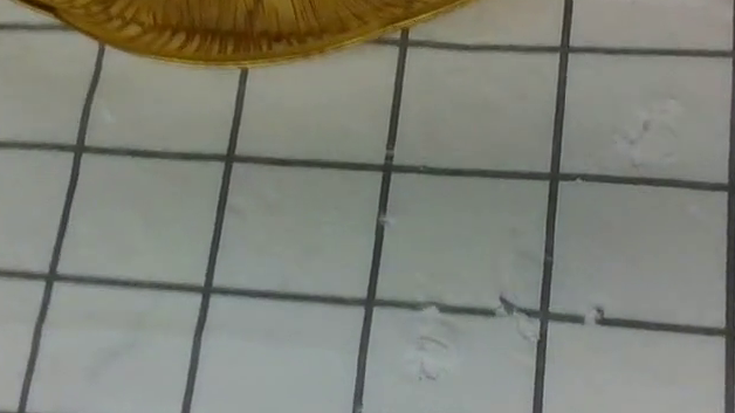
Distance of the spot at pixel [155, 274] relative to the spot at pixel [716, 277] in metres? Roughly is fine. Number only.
0.16

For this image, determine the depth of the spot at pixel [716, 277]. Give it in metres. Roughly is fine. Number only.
0.29

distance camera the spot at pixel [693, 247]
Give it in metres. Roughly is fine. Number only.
0.29

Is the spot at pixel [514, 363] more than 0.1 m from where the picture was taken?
Yes.

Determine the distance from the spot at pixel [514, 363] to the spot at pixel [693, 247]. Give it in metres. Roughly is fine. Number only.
0.06

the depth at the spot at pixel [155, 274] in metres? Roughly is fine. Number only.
0.31

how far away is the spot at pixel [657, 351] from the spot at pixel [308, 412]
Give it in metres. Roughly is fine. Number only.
0.10

